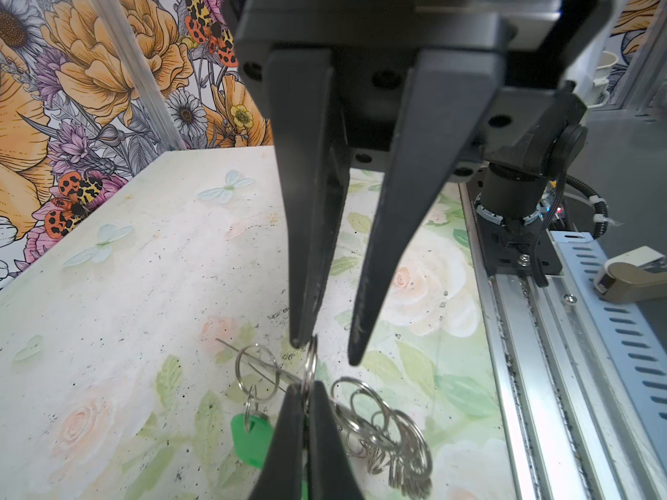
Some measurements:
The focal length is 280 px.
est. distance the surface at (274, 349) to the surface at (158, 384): 12.9 centimeters
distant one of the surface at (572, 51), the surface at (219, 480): the surface at (219, 480)
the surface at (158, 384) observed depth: 29.0 centimeters
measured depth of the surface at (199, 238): 45.5 centimeters
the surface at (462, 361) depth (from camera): 28.0 centimeters
